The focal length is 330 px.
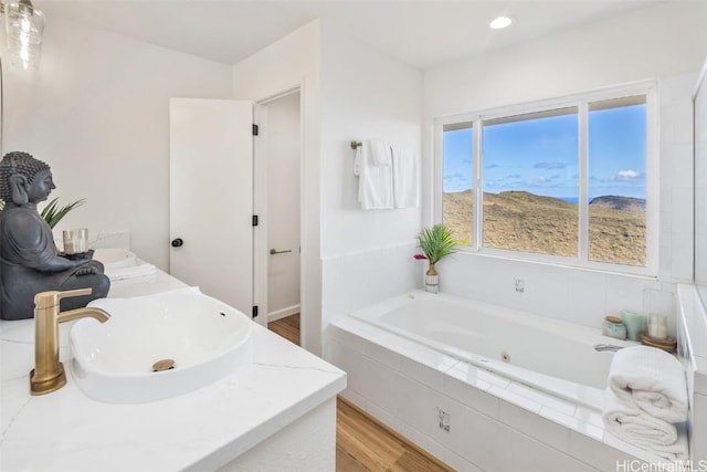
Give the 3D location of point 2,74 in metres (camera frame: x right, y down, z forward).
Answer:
(-2.00, -0.92, 1.90)

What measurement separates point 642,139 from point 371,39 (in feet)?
6.19

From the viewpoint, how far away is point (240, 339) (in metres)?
0.94

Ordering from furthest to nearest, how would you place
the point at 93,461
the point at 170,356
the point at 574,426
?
the point at 574,426, the point at 170,356, the point at 93,461

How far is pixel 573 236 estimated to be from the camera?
2377 mm

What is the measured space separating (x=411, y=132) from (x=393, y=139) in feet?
0.93

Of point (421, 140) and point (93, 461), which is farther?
point (421, 140)

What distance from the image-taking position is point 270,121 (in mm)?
3312

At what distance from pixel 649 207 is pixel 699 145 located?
44 cm

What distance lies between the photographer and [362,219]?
257 centimetres

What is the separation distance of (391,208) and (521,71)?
137 cm

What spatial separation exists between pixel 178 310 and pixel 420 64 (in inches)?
106

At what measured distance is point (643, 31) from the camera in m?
1.98

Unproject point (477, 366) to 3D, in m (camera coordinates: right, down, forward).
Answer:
(0.64, 0.67, 1.71)

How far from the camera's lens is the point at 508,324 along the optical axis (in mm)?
2402

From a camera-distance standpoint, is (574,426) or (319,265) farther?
(319,265)

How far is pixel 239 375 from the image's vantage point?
0.81 metres

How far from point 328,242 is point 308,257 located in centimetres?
18

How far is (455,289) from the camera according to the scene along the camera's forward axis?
2889 mm

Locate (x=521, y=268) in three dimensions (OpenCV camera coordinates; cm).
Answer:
(128, 24, 252)

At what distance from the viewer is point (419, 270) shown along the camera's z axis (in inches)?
122

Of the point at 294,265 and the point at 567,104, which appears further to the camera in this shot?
the point at 294,265

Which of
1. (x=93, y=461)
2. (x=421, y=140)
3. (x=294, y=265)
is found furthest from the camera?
(x=294, y=265)
